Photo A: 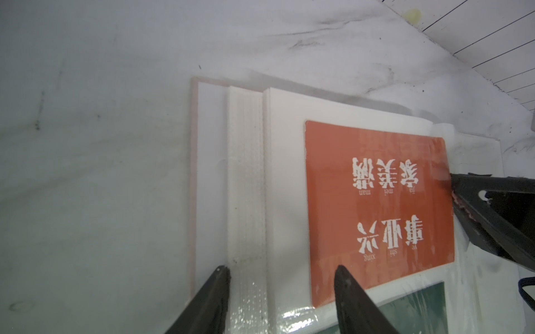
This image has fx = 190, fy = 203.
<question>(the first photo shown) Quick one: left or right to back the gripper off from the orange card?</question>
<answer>Left</answer>
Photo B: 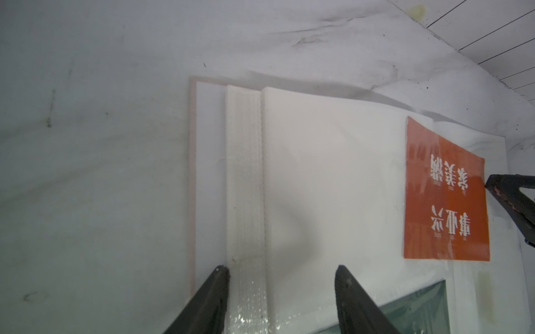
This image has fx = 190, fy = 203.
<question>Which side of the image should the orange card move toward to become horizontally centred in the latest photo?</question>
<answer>Left</answer>
